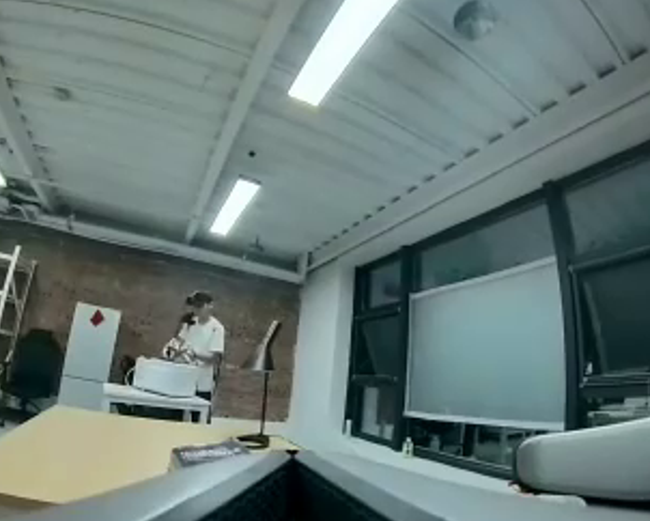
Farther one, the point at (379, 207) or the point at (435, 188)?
The point at (379, 207)
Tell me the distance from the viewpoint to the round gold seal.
I don't see a round gold seal.
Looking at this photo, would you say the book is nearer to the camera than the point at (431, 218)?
Yes
